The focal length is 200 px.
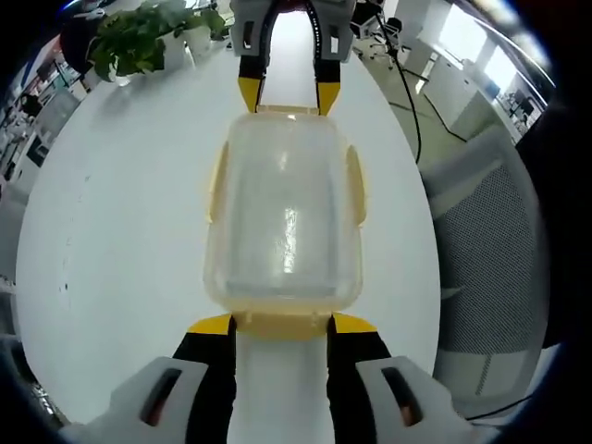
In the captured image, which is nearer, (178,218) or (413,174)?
(178,218)

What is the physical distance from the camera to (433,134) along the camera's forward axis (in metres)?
1.494

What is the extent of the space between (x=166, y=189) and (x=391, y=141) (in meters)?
0.351

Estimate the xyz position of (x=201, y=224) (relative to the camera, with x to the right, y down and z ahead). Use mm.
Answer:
(-102, 0, 208)

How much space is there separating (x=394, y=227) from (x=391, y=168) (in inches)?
3.69

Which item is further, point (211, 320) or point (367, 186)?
point (367, 186)

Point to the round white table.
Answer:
(110, 186)

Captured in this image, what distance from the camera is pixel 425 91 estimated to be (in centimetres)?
175.4

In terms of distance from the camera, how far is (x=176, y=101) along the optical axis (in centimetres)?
28.7

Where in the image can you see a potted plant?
(139, 37)

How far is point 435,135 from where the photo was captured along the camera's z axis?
1.493 meters

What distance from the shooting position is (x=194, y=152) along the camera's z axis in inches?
9.55

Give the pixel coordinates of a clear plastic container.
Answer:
[284, 213]

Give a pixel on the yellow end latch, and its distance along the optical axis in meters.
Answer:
[283,320], 0.109 meters

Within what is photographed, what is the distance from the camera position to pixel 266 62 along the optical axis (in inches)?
5.14

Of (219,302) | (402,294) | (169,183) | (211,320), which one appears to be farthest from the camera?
(169,183)

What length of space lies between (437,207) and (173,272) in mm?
384

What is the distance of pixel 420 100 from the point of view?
172.3cm

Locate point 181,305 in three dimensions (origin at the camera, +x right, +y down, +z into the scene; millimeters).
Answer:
(-118, 88, 176)

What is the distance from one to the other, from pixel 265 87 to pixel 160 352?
1.471 ft

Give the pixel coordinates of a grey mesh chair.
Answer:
(490, 249)

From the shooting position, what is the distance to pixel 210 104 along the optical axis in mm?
282
